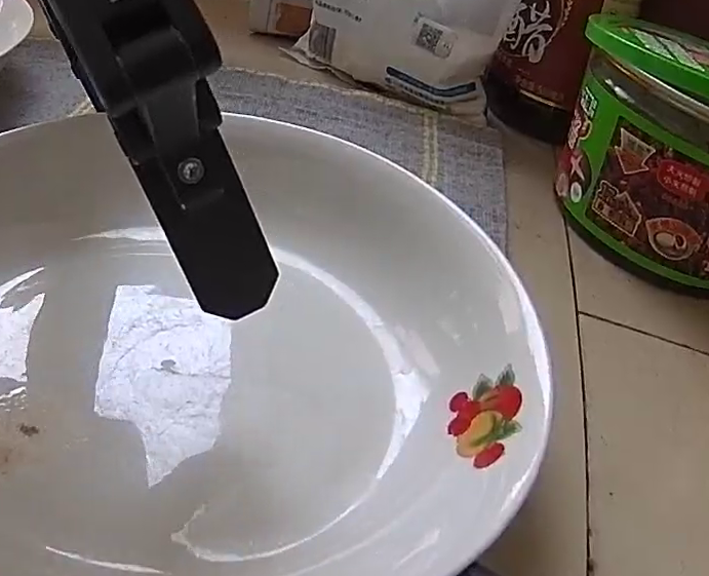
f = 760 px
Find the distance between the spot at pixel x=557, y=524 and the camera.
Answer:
18.3 cm
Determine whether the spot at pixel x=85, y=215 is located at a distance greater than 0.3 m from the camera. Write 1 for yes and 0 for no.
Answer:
0
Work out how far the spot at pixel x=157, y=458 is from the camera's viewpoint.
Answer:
15.2 cm
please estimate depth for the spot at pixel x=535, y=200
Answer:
30.8 cm
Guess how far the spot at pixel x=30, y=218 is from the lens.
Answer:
18.7 cm
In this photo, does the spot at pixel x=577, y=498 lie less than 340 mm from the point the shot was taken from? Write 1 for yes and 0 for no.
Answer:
1
